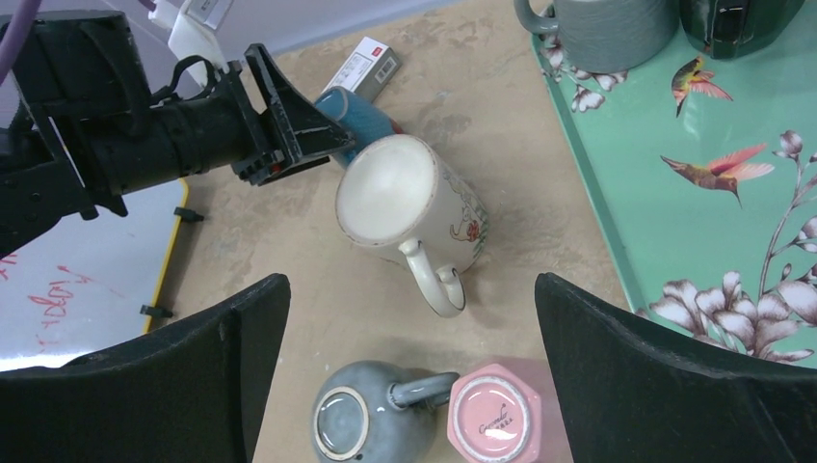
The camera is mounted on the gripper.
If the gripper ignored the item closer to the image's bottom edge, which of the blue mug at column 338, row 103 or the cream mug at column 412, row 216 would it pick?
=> The blue mug
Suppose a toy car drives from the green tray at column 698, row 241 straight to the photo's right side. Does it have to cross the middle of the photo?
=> No
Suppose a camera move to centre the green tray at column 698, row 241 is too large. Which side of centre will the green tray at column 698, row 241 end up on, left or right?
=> Left
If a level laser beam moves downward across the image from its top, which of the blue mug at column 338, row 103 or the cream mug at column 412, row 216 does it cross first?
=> The blue mug
